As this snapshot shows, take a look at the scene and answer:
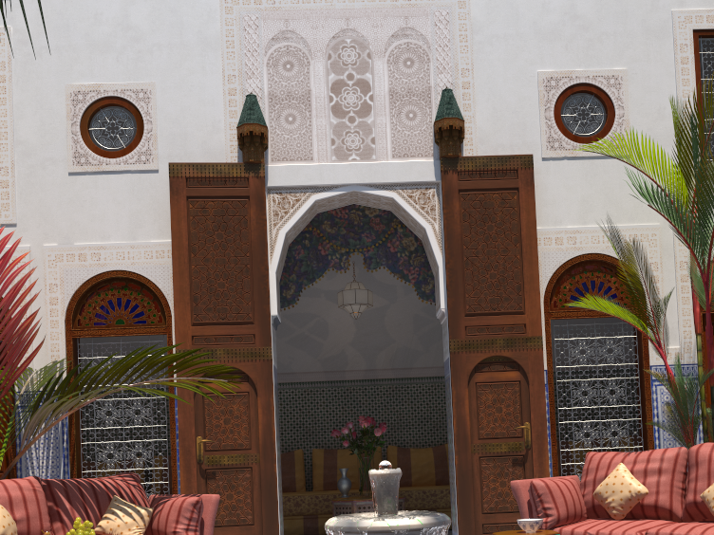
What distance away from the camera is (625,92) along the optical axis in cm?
552

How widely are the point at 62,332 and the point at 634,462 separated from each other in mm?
3416

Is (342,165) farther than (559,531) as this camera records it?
Yes

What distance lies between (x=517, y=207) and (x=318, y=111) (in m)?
1.37

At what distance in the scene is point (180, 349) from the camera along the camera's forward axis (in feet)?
16.4

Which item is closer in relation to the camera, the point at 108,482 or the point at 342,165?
the point at 108,482

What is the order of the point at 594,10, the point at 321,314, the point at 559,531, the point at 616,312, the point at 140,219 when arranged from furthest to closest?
1. the point at 321,314
2. the point at 594,10
3. the point at 140,219
4. the point at 616,312
5. the point at 559,531

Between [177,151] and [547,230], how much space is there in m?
2.35

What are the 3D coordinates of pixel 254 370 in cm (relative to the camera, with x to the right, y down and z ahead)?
(-62, 62, 501)

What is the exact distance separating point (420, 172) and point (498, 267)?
2.53ft

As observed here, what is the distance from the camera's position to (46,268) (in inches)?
206

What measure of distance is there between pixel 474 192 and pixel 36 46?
2.84m

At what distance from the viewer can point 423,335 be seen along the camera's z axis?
748 centimetres

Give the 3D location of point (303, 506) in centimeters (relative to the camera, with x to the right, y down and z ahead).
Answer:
(-43, 189, 645)

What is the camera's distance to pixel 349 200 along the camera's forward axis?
552cm

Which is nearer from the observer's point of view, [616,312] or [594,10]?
[616,312]

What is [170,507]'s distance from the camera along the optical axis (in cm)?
394

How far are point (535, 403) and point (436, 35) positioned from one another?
239 centimetres

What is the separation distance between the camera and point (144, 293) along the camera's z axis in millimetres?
5224

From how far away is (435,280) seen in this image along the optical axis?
215 inches

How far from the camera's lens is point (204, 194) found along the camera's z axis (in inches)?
206

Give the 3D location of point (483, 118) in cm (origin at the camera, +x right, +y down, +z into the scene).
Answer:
(80, -92, 548)

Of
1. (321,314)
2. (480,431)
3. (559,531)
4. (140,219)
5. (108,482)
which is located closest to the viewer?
(559,531)
